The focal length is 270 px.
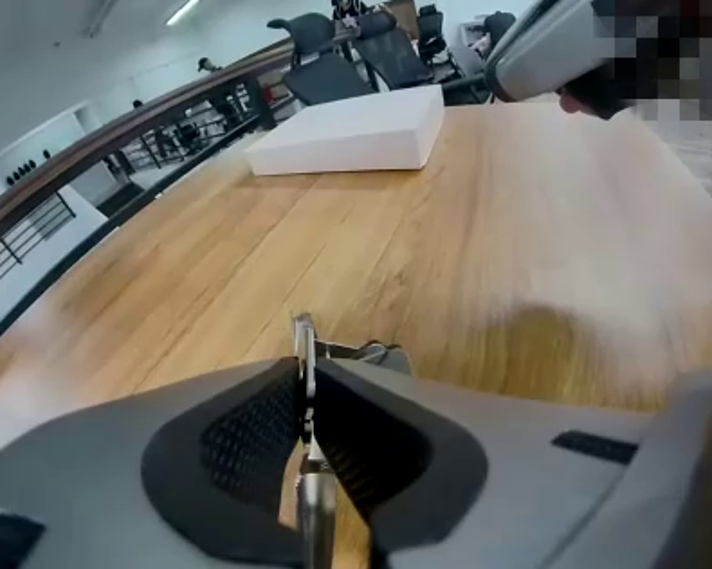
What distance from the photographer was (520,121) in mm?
394

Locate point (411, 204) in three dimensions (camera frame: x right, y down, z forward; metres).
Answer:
(0.066, -0.090, 0.306)

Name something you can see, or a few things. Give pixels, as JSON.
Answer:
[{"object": "metal clip", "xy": [309, 533]}]

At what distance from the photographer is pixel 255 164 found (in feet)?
1.477

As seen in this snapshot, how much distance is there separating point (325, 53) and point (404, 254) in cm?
114.3

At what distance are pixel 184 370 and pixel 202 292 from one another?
97 mm

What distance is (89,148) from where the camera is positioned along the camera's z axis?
423 mm

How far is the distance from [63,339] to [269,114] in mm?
1072

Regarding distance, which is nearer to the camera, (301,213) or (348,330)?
(348,330)

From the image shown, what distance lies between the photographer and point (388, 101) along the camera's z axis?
0.415 metres

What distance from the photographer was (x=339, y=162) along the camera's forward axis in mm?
384

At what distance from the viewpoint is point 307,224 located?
32.4 centimetres

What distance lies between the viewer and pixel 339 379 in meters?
0.099

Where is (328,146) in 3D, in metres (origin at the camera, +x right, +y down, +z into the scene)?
(-0.035, -0.202, 0.366)

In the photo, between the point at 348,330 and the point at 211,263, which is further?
the point at 211,263

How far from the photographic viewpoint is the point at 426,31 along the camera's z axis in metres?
3.402

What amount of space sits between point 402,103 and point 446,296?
34.5 centimetres
